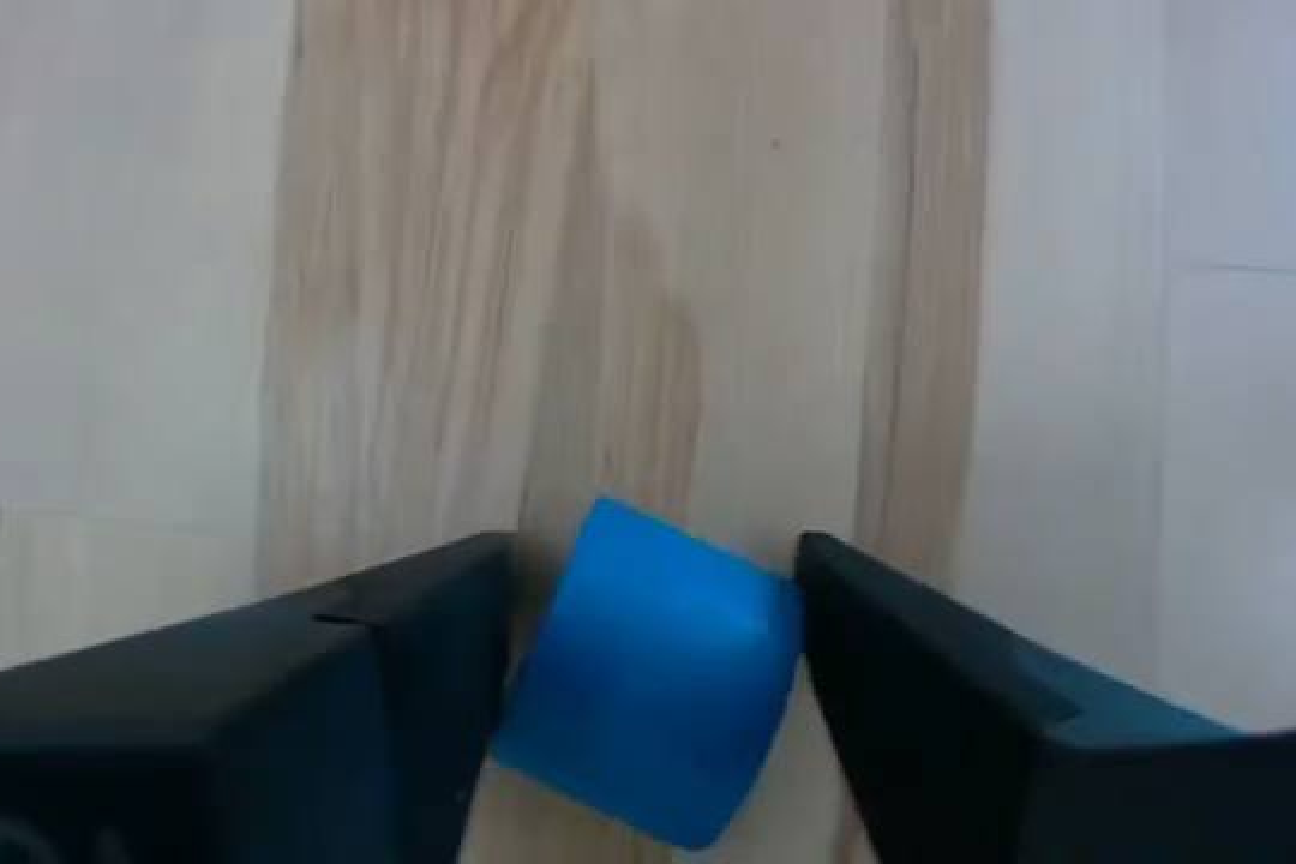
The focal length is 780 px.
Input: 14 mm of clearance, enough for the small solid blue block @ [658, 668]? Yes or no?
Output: no
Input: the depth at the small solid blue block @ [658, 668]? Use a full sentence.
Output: The camera sees the small solid blue block @ [658, 668] at a depth of 8.6 cm.
